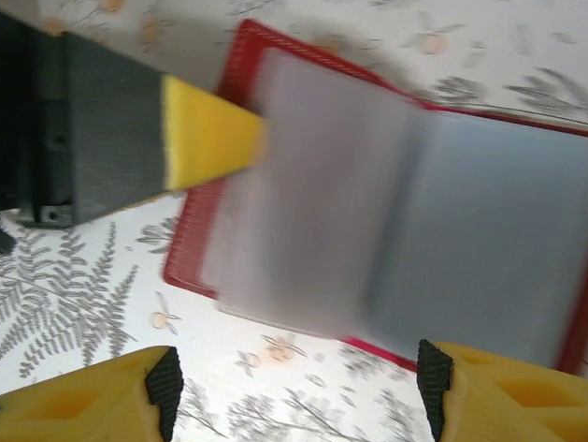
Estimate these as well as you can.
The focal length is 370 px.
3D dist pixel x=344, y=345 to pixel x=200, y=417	0.08 m.
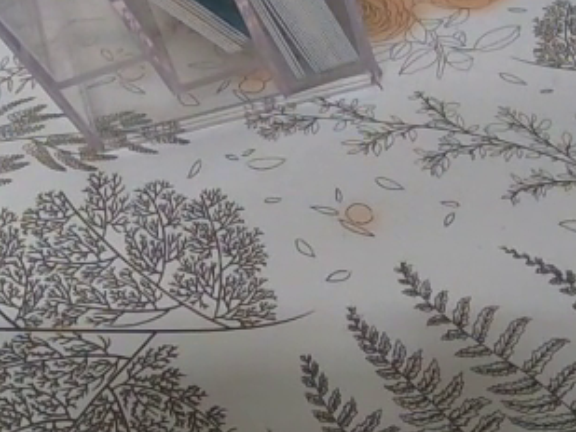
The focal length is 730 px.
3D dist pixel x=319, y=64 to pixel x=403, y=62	0.03 m.
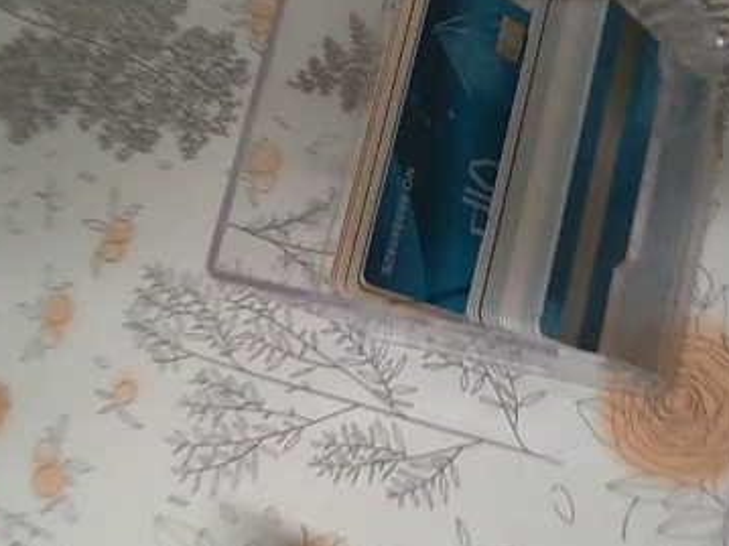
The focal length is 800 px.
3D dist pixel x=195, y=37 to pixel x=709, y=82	0.18 m.
